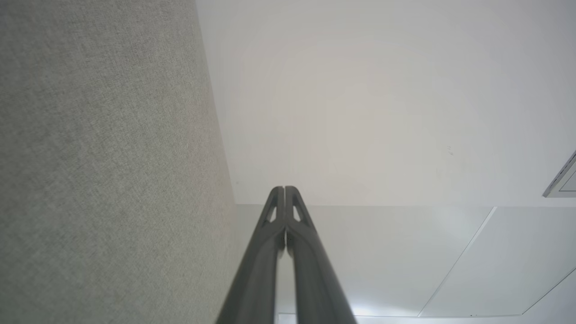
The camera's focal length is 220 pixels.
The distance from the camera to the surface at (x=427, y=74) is 50.0 centimeters.
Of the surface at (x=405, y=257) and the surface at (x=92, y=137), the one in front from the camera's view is the surface at (x=92, y=137).
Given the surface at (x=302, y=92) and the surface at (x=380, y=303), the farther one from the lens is the surface at (x=380, y=303).
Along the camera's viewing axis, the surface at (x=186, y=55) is 26.4 centimeters out.
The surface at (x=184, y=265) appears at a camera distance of 25.7 centimeters.
